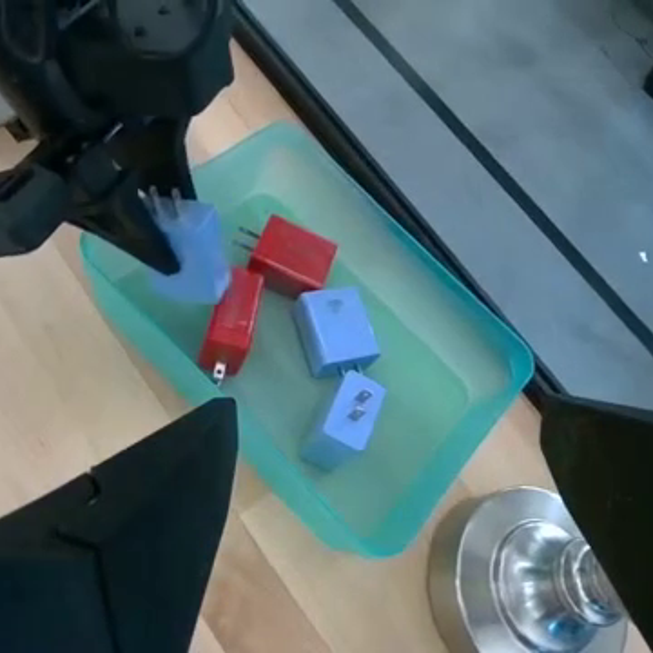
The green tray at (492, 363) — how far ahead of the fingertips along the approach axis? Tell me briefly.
29.9 cm ahead.
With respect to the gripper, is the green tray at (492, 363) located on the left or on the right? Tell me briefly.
Right for the green tray at (492, 363).
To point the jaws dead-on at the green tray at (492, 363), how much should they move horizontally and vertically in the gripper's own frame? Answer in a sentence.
It's 9.9 cm right and 12.4 cm down.
